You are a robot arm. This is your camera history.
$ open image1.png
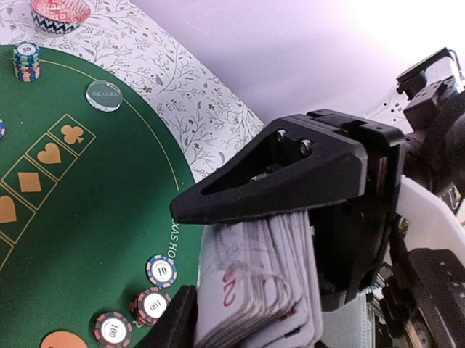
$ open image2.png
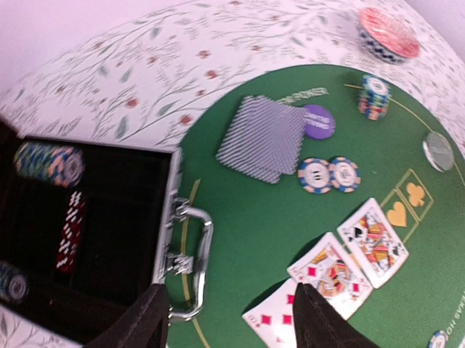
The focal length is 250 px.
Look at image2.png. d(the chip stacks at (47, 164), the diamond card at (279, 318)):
27.0 centimetres
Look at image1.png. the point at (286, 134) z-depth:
12.1 centimetres
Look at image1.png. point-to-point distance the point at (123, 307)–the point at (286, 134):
23.6 centimetres
